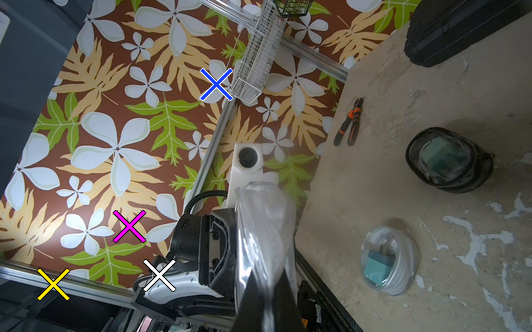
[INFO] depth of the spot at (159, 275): 35.1 centimetres.
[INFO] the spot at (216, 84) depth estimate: 71.2 centimetres.
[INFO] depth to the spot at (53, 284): 58.0 centimetres.
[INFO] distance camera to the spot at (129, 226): 64.3 centimetres.
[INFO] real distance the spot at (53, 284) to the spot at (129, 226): 25.0 centimetres.
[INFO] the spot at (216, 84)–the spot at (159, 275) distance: 60.2 centimetres.
